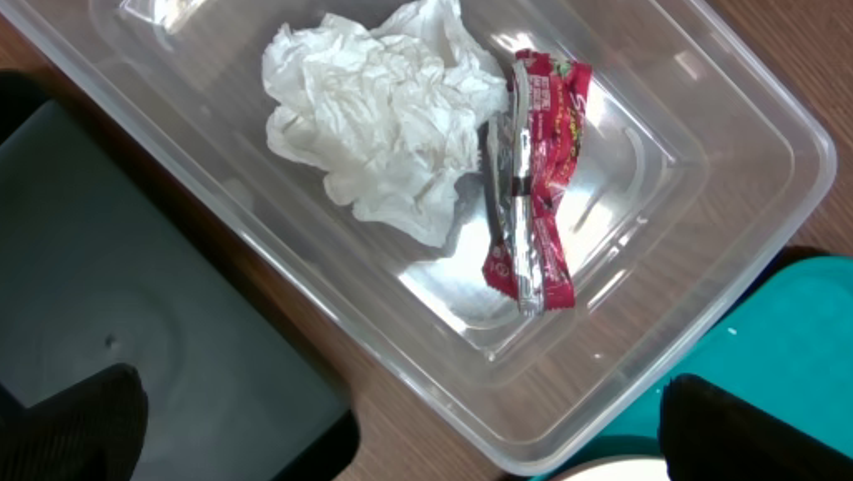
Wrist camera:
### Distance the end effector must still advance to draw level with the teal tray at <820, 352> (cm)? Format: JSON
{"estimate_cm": 18.2}

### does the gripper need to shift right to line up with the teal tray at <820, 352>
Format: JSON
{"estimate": true}

